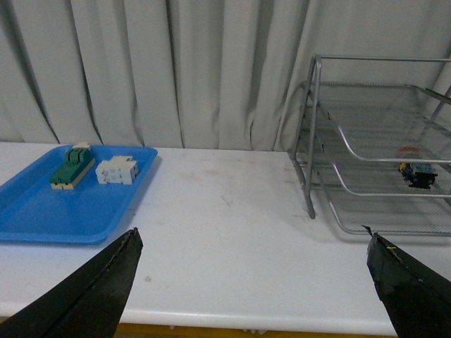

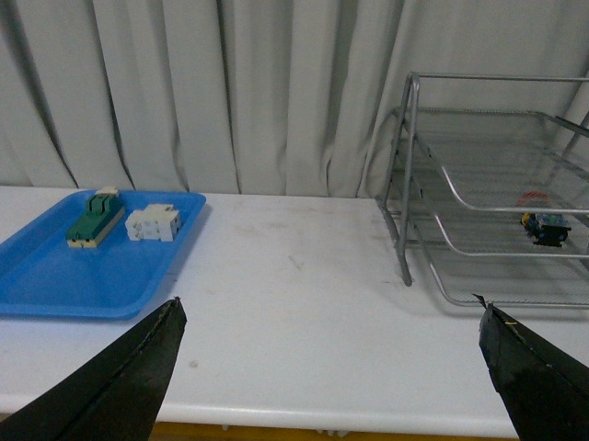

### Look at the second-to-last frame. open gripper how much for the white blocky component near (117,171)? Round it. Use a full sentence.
The white blocky component near (117,171) measures 9 cm across.

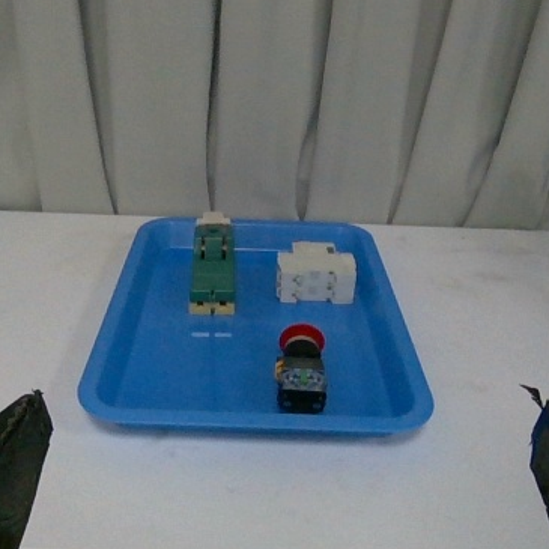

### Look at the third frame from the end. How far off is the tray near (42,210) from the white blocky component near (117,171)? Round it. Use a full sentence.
The distance separating the white blocky component near (117,171) and the tray near (42,210) is roughly 15 cm.

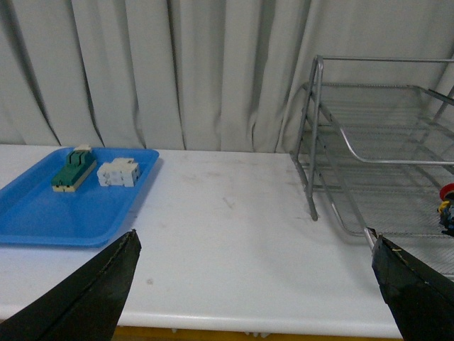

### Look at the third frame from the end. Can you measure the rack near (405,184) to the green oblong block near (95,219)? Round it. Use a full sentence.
A straight line from the rack near (405,184) to the green oblong block near (95,219) would be 49 cm long.

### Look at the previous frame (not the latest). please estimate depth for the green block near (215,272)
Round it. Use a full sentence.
In camera coordinates, the green block near (215,272) has a depth of 59 cm.

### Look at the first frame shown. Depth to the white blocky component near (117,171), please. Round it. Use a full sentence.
The camera sees the white blocky component near (117,171) at a depth of 58 cm.

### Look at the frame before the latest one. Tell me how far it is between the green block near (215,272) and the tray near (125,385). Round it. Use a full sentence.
The vector from the green block near (215,272) to the tray near (125,385) has a length of 15 cm.

